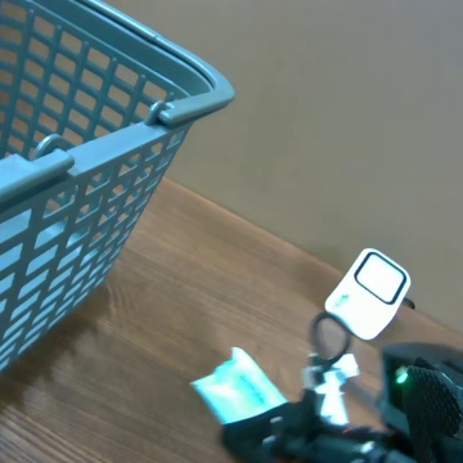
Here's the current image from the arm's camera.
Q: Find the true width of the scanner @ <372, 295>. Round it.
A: roughly 9 centimeters
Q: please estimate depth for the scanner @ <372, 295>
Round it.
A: Around 62 centimeters.
